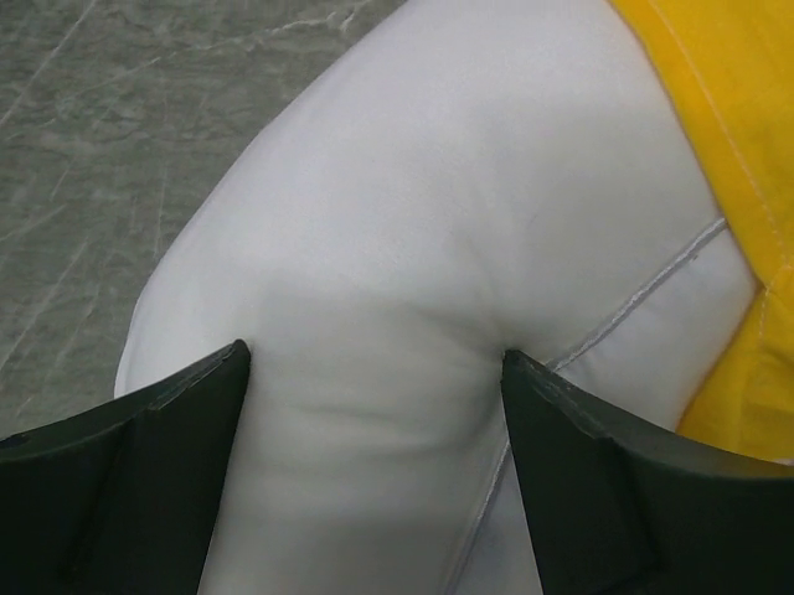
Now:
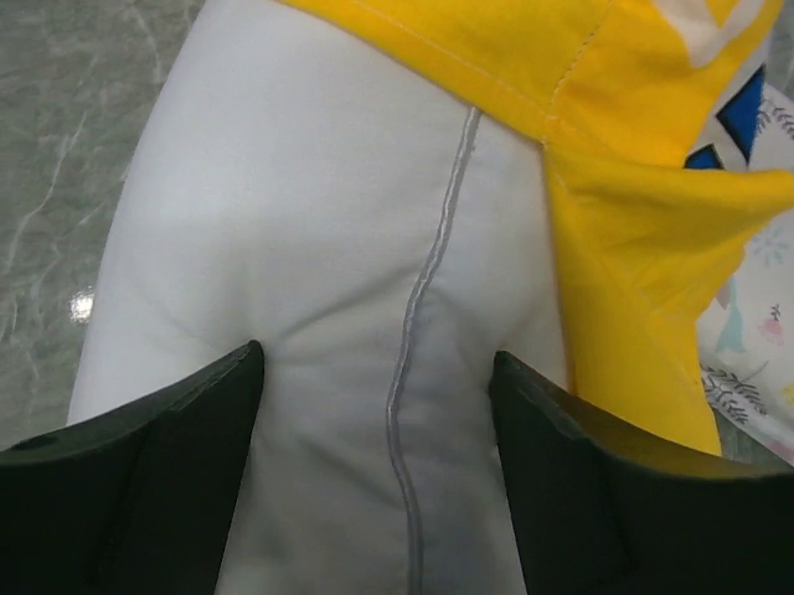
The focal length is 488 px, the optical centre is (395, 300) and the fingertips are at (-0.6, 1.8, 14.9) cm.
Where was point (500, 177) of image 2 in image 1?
[703, 298]
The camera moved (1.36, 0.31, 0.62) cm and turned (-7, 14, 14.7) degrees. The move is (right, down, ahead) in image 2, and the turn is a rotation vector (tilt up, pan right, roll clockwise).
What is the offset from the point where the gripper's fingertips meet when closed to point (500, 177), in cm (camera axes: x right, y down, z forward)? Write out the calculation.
Match in image 1: (703, 298)
Lens distortion: small
Corrected for the turn = (703, 298) rotated by (7, -14, -14.7) degrees = (544, 185)
Disparity in x = 544 - 500 = 44 px
Pixels from centre = 544 - 395 = 149 px
Depth = (focal length * move right - pixels from centre * move ahead) / disparity = (488 * 1.36 - 149 * 0.62) / 44 = (663.68 - 92.38) / 44 = 571.3 / 44 = 13.0 cm
Right of the camera = (x - centre x) * depth / focal length = (500 - 395) * 13.0 / 488 = 2.8 cm
Down from the camera = (y - centre y) * depth / focal length = (177 - 300) * 13.0 / 488 = -3.3 cm
Offset = (right, down, depth) - fingertips = (2.8, -3.3, 13.0) - (-0.6, 1.8, 14.9) = (3.4, -5.1, -1.9) cm
Between the fingers? no
